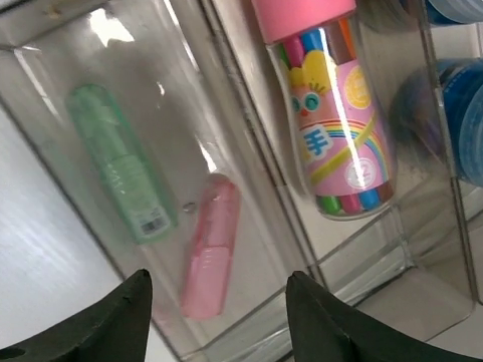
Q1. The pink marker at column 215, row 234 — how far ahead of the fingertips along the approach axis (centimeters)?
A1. 6.8 cm

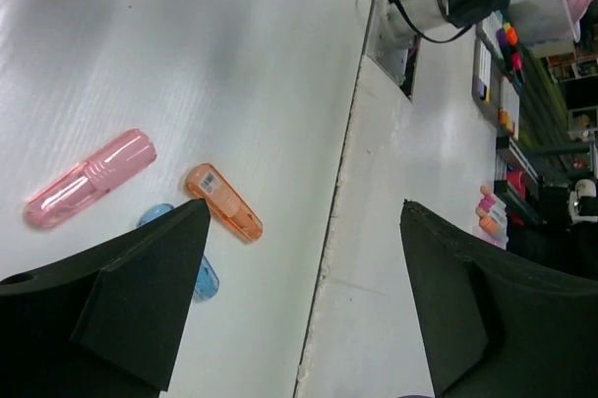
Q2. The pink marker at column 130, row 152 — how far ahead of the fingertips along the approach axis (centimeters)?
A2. 9.3 cm

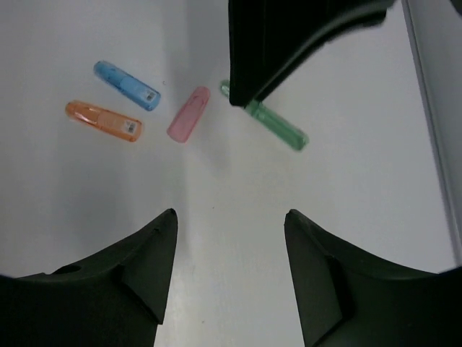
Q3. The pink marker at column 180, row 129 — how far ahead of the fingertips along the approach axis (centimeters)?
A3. 20.0 cm

